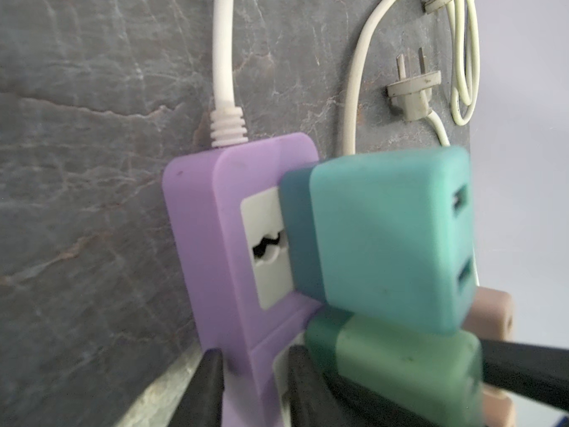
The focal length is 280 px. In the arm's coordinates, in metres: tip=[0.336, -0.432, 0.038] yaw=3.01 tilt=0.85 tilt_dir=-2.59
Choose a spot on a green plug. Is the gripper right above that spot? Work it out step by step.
Green plug: pixel (399, 375)
Going straight down, the gripper lands at: (246, 367)
Offset right in the picture ≈ 0.016 m
Offset up in the picture ≈ 0.008 m (as if seen from straight overhead; perspective puts the point's pixel below the landing spot)
Picture right, in the arm's axes = (cos(yaw), sin(yaw)) = (cos(3.01), sin(3.01)) = (-0.991, 0.131)
Picture up, in the arm's axes = (-sin(yaw), cos(yaw)) = (-0.131, -0.991)
Move = offset right × picture right + offset up × picture up = 0.016 × (-0.991, 0.131) + 0.008 × (-0.131, -0.991) = (-0.017, -0.006) m
Target = tip + move = (0.336, -0.432) + (-0.017, -0.006) = (0.319, -0.438) m
Length of the move = √((-0.017)² + (-0.006)²) = 0.018 m
Lined up (within 0.02 m)? 0.018 < 0.02, so yes
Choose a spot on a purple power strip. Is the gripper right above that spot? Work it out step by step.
Purple power strip: pixel (211, 226)
Going straight down, the gripper lands at: (246, 367)
Offset right in the picture ≈ -0.017 m
Offset up in the picture ≈ 0.045 m
Picture right, in the arm's axes = (cos(yaw), sin(yaw)) = (cos(3.01), sin(3.01)) = (-0.991, 0.131)
Picture up, in the arm's axes = (-sin(yaw), cos(yaw)) = (-0.131, -0.991)
Move = offset right × picture right + offset up × picture up = -0.017 × (-0.991, 0.131) + 0.045 × (-0.131, -0.991) = (0.011, -0.047) m
Target = tip + move = (0.336, -0.432) + (0.011, -0.047) = (0.347, -0.479) m
Length of the move = √(0.011² + (-0.047)²) = 0.048 m
Lined up (within 0.02 m)? 0.048 ≥ 0.02, so no
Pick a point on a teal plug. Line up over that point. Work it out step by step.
Teal plug: pixel (386, 240)
Going straight down, the gripper lands at: (246, 367)
Offset right in the picture ≈ 0.006 m
Offset up in the picture ≈ 0.042 m
Picture right, in the arm's axes = (cos(yaw), sin(yaw)) = (cos(3.01), sin(3.01)) = (-0.991, 0.131)
Picture up, in the arm's axes = (-sin(yaw), cos(yaw)) = (-0.131, -0.991)
Move = offset right × picture right + offset up × picture up = 0.006 × (-0.991, 0.131) + 0.042 × (-0.131, -0.991) = (-0.011, -0.041) m
Target = tip + move = (0.336, -0.432) + (-0.011, -0.041) = (0.325, -0.473) m
Length of the move = √((-0.011)² + (-0.041)²) = 0.042 m
Lined up already (within 0.02 m)? 0.042 ≥ 0.02, so no
